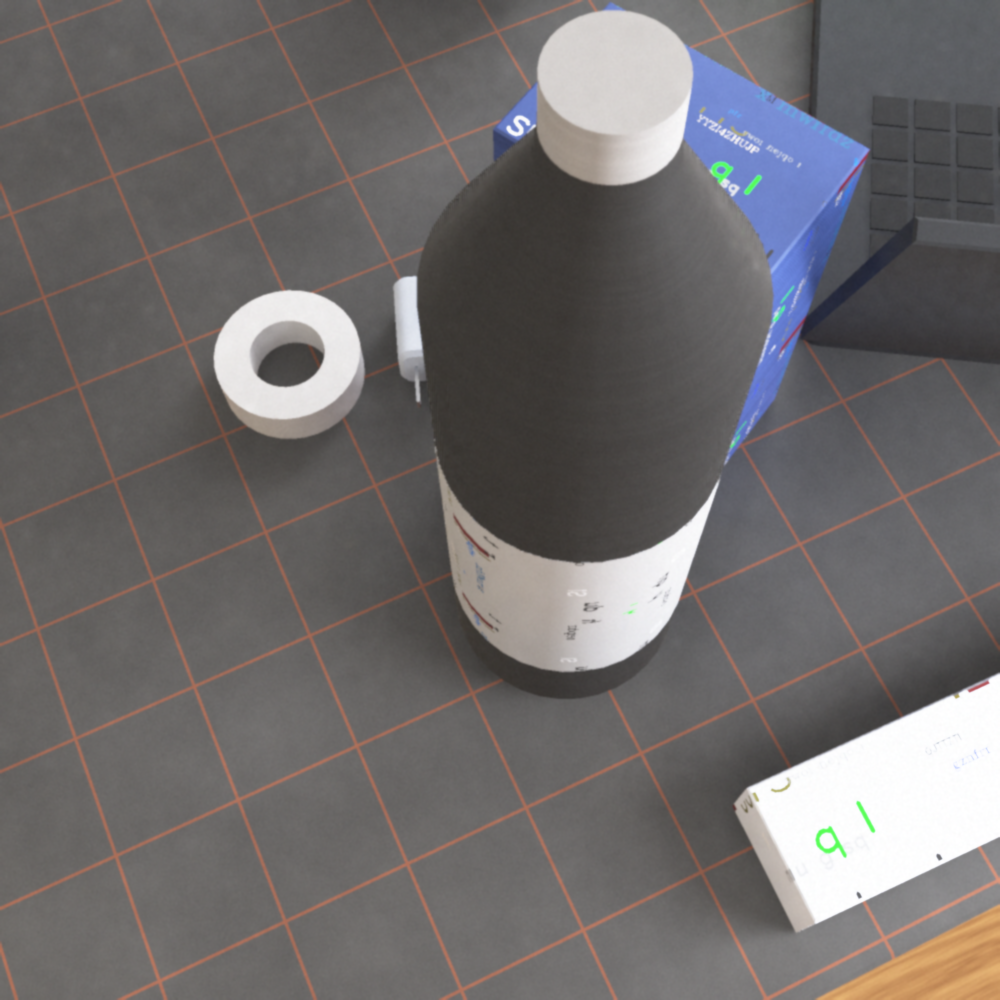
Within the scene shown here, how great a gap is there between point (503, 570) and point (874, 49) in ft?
1.21

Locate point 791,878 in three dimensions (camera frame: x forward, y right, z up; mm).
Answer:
(472, 101, -131)

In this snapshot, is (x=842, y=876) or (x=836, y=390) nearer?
(x=842, y=876)

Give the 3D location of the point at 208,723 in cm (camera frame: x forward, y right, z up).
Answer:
(53.0, -11.4, -8.7)

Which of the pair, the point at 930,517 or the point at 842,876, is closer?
the point at 842,876

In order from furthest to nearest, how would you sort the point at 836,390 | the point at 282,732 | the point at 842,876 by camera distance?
the point at 836,390, the point at 282,732, the point at 842,876

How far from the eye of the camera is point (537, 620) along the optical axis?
0.45 metres

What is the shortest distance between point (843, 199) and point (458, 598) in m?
0.20

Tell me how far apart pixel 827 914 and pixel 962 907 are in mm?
68

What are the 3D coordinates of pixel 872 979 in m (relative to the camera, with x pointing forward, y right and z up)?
(1.162, 0.319, -0.410)

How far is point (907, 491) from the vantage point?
1.852 ft

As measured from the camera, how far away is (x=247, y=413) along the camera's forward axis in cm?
56.5

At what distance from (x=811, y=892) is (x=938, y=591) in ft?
0.47

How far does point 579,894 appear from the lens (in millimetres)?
504

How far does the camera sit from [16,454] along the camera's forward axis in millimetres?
576

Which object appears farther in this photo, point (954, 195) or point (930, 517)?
point (954, 195)

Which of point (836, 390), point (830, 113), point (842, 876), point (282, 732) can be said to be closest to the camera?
point (842, 876)

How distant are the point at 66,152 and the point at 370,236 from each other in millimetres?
152

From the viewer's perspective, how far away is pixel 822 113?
62.5cm

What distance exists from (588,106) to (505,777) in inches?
12.54

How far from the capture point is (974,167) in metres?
0.61

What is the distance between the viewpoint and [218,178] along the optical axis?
24.79 inches

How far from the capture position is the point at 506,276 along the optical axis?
29.9cm
